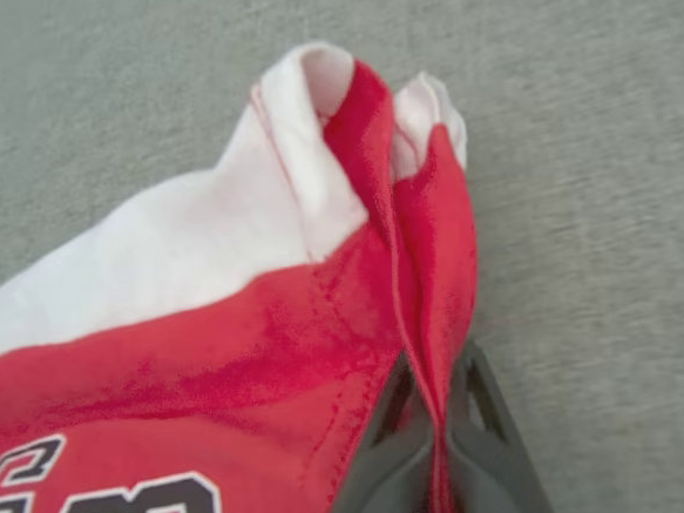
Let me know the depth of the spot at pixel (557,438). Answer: about 9.3 cm
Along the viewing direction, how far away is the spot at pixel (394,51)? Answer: about 13.9 cm
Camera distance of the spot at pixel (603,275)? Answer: about 10.0 cm
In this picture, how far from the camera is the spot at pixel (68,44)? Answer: about 19.9 cm
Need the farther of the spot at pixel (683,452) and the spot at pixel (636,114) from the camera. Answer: the spot at pixel (636,114)
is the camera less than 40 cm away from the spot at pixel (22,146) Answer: yes
